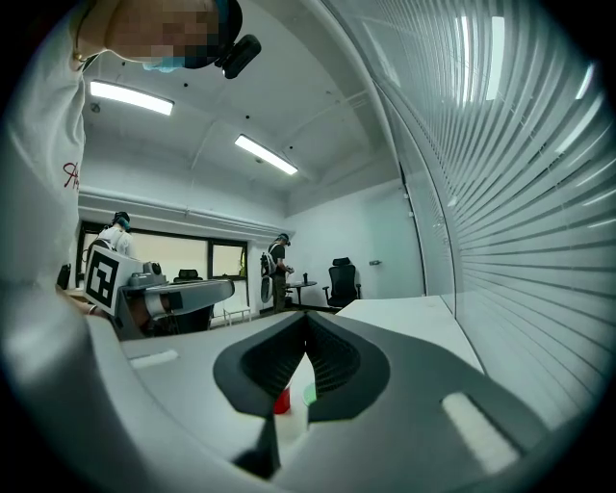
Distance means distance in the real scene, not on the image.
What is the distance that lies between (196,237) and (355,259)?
11.258 ft

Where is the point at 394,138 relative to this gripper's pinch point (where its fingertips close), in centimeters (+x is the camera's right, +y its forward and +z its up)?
(102.6, 125.5, 126.2)

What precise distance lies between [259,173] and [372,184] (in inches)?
105.63

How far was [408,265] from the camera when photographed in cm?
220.6

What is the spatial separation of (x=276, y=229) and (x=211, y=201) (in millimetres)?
1659

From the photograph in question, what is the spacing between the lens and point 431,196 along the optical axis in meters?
0.645

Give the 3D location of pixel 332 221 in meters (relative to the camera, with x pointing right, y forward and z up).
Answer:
(0.572, 3.311, 0.431)

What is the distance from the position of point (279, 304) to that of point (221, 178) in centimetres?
301.7

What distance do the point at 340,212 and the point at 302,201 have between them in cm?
126.3

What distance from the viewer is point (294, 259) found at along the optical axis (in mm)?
3946

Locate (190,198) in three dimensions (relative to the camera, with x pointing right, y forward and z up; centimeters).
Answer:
(-234.5, 239.0, 83.4)

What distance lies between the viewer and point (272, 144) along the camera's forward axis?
255.0 cm

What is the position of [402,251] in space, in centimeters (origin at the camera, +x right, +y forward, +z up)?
(167.2, 229.8, -19.7)

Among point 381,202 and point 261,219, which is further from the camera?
point 261,219

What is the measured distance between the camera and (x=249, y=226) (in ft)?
10.211

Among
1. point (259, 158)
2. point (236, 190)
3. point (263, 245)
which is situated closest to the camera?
point (259, 158)

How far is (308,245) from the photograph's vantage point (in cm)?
367.9

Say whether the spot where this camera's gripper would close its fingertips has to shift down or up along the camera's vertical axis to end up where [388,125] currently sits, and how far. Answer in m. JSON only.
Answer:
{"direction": "up", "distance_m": 1.334}

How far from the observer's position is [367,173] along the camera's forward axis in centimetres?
288.0

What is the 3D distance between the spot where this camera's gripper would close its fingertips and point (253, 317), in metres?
3.746

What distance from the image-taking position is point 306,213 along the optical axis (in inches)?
151.41

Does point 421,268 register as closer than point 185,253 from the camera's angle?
Yes

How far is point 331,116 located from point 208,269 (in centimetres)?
390.6

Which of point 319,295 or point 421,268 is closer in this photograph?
point 421,268

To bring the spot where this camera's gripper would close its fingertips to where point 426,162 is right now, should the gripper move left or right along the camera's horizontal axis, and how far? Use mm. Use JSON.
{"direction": "right", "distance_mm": 596}

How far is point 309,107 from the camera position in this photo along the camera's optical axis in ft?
6.230

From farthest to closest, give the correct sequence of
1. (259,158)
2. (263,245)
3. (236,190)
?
1. (263,245)
2. (236,190)
3. (259,158)
